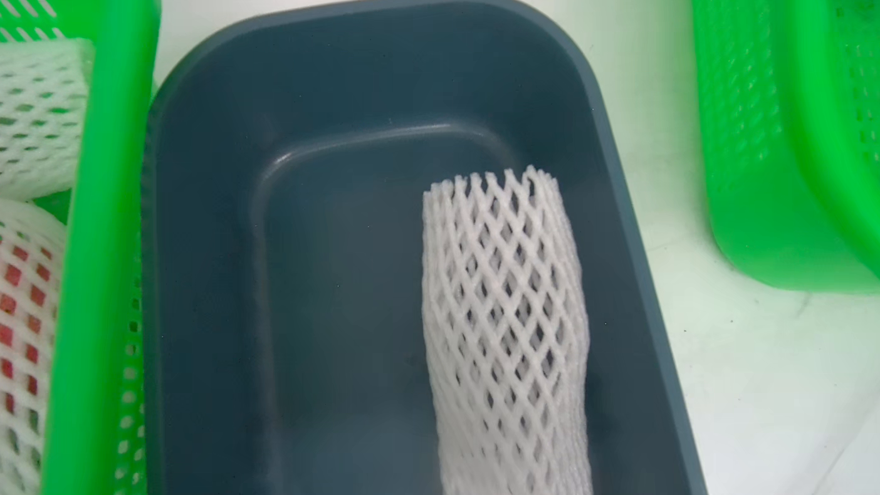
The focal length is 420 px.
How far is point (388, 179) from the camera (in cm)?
20.6
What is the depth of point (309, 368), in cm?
19.0
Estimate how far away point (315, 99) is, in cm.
18.5
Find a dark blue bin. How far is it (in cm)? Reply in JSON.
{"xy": [322, 110], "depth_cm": 19.2}
